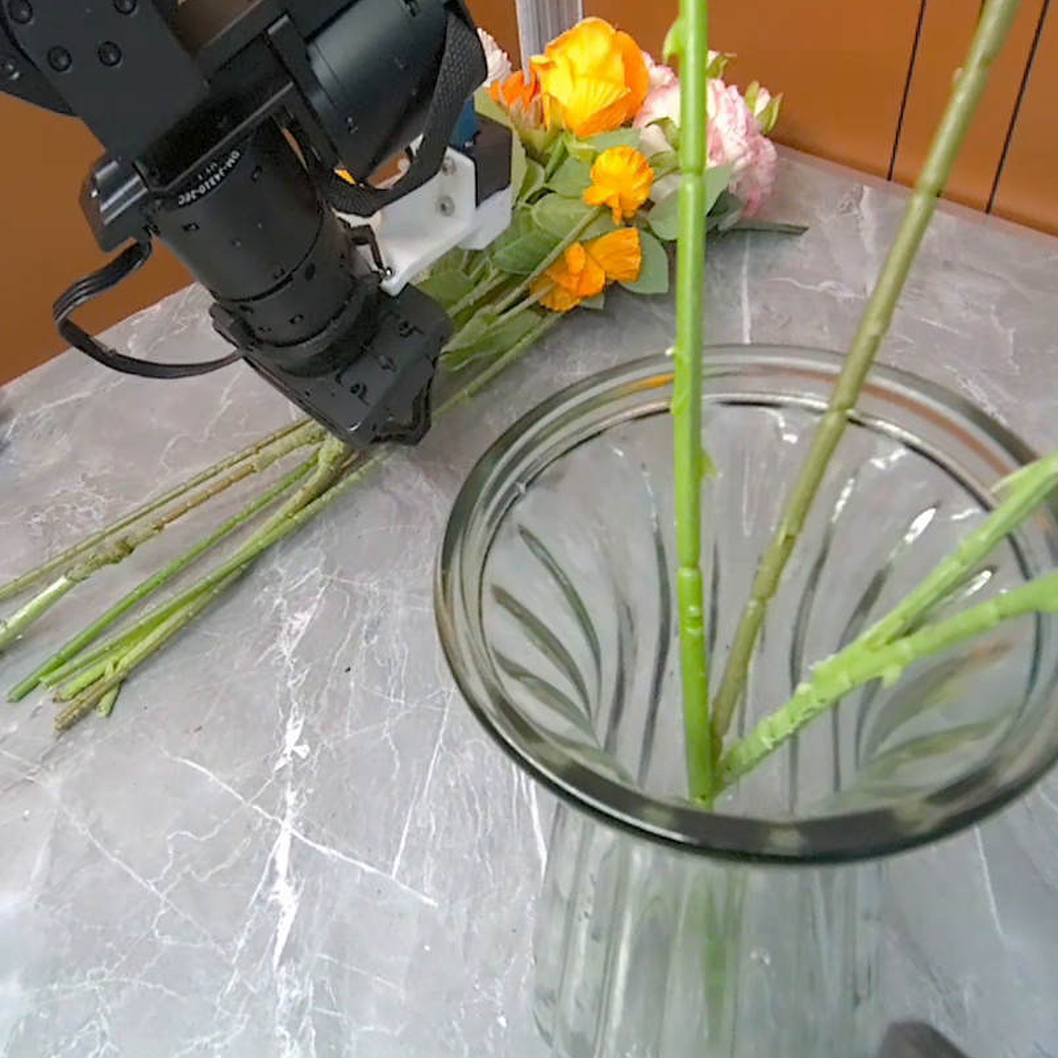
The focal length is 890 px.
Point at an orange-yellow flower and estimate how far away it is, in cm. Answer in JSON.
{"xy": [590, 74], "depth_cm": 51.8}
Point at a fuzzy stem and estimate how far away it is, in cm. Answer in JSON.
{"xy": [827, 430], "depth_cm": 16.1}
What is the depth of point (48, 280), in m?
0.686
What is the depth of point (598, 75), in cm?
51.7
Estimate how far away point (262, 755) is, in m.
0.394
